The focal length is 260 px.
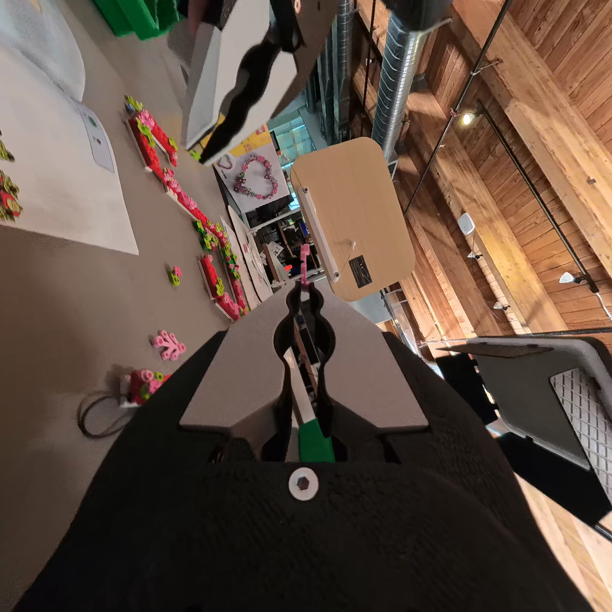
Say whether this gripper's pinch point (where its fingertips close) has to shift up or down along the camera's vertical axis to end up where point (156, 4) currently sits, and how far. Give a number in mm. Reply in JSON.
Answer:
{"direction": "up", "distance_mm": 396}

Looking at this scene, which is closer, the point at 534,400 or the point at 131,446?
the point at 131,446

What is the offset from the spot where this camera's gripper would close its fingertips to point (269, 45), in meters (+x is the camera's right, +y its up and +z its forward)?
(-0.024, 0.164, 0.022)

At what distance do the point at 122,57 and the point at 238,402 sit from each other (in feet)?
1.47

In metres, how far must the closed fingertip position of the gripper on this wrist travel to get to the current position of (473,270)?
5.06

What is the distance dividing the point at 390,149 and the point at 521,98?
6.633 ft

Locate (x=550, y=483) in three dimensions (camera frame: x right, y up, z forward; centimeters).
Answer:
(37.5, -27.2, 39.4)

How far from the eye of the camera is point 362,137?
587mm

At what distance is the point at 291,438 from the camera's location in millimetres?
389

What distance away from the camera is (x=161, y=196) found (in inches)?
10.59

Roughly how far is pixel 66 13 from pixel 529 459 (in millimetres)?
832

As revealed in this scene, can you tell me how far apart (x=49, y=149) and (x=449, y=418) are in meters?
0.23

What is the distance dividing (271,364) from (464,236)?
5.01 meters

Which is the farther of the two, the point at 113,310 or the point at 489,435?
the point at 113,310

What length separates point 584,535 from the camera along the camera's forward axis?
3738 mm

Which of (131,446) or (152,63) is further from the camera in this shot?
(152,63)

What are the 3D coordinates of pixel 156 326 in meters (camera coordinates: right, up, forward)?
(-0.107, -0.015, 0.184)

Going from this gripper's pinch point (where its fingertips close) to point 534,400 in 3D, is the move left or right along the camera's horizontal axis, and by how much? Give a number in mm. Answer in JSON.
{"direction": "right", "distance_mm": 395}

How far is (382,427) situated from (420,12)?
0.22 metres

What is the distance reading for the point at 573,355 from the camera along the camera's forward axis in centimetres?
33.8

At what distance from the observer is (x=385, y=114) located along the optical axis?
346.6cm

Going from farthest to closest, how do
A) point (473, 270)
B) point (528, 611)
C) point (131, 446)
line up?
point (473, 270) > point (131, 446) > point (528, 611)

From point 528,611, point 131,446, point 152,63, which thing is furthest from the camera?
point 152,63

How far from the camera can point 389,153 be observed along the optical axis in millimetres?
4103

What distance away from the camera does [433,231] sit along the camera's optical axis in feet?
15.11

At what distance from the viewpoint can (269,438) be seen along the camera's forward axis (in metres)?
0.08

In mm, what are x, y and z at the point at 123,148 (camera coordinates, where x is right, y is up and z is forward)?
(-165, 142, 232)
